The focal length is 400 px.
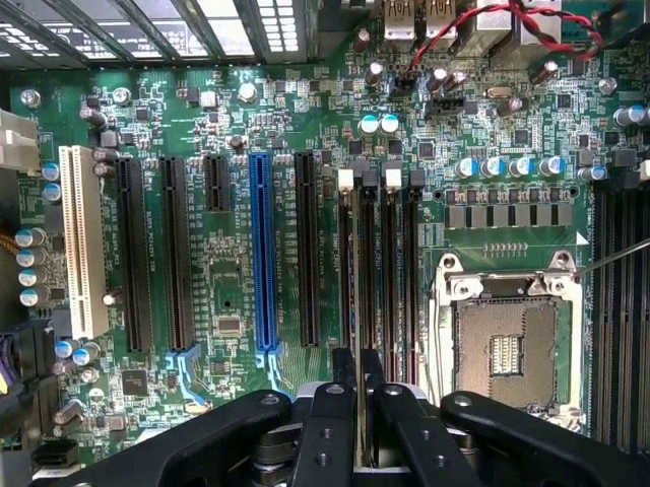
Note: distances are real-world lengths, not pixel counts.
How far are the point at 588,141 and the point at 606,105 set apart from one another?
19mm

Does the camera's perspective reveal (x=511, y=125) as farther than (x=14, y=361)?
Yes

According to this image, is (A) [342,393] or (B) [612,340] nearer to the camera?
(A) [342,393]

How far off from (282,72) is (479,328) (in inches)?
6.08

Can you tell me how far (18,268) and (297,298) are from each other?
0.434 ft

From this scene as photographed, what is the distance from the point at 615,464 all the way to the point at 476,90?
0.163 meters

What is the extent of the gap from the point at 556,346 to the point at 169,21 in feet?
0.738

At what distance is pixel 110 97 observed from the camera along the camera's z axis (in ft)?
0.608

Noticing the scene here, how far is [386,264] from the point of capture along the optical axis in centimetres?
19.0

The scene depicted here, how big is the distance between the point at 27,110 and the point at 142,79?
0.055 metres

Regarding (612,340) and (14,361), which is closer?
(14,361)

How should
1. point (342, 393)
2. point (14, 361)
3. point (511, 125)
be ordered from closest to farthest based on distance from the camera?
point (342, 393) → point (14, 361) → point (511, 125)

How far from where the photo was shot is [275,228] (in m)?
0.191

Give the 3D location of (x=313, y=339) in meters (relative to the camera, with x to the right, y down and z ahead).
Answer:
(-0.005, 0.043, 0.189)

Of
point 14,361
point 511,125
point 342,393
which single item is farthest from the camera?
point 511,125

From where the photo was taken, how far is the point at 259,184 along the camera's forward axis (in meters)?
0.181

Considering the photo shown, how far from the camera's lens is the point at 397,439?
0.087m

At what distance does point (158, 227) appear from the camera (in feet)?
0.623

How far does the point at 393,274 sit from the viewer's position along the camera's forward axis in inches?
7.50

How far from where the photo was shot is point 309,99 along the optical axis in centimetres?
18.8

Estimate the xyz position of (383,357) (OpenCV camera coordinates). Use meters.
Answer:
(0.029, 0.053, 0.194)

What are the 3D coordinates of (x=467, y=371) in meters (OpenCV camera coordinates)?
(0.070, 0.061, 0.195)

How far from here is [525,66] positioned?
0.608 feet
